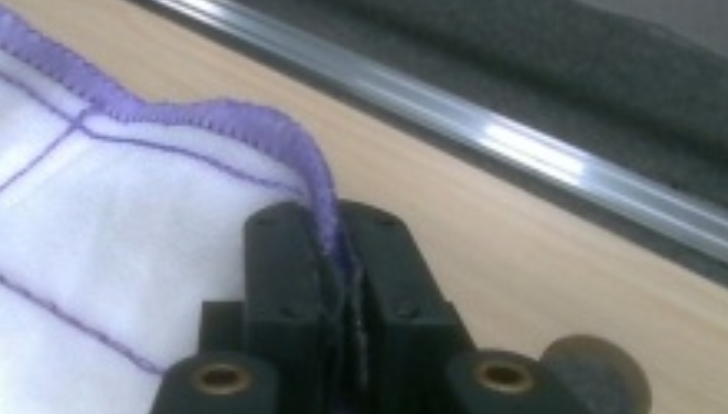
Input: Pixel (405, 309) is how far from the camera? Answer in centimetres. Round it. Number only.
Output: 8
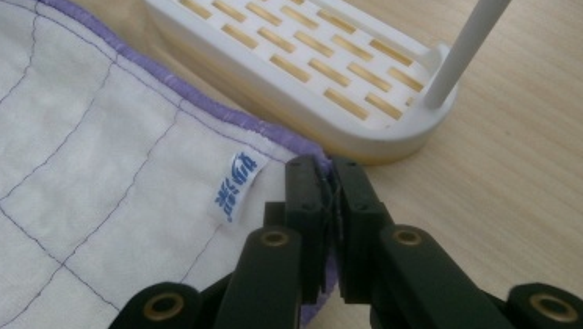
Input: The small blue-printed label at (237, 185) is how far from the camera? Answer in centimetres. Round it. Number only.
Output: 12
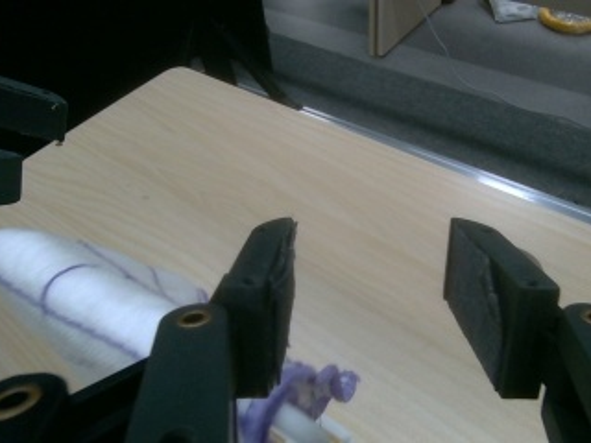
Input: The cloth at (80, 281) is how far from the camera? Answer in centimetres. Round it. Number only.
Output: 15
